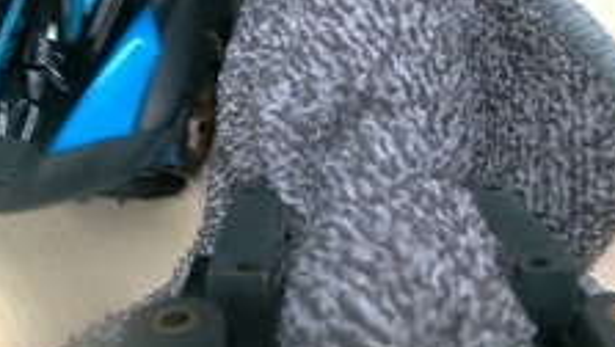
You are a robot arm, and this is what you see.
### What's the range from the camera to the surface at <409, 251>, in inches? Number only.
2.8

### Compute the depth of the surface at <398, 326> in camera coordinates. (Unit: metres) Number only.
0.064

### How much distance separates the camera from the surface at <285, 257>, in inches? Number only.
3.1

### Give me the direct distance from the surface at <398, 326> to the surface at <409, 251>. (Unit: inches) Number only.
0.4

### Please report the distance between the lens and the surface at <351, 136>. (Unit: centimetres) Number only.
8.7

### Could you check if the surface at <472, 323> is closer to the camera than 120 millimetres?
Yes.

